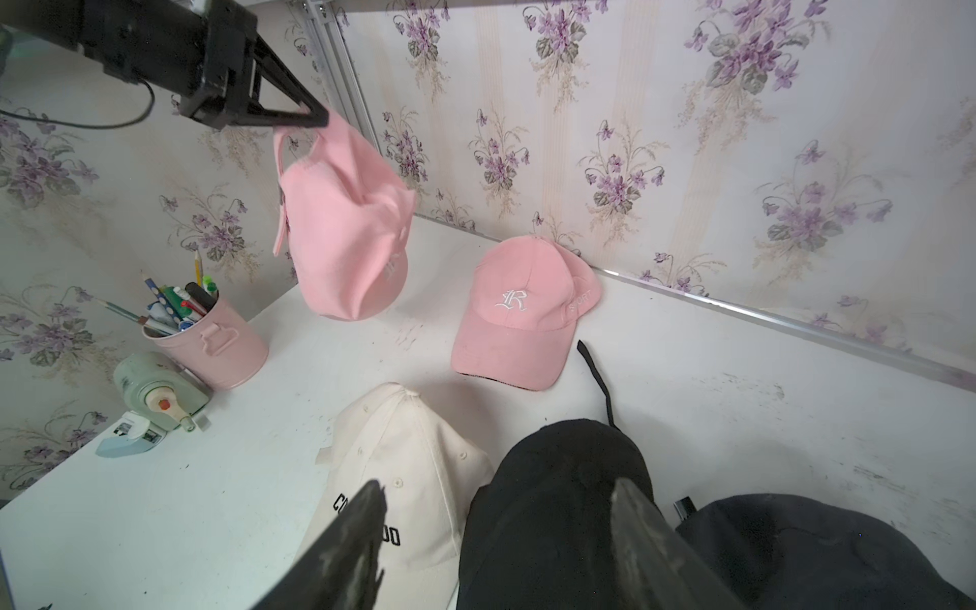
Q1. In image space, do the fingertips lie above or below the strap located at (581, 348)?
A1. Below.

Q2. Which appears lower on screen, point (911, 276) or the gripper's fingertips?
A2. The gripper's fingertips.

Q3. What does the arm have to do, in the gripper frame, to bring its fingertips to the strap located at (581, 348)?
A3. 12.1 centimetres right, 17.6 centimetres down, 33.5 centimetres forward.

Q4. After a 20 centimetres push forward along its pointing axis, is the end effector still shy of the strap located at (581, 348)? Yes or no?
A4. Yes.

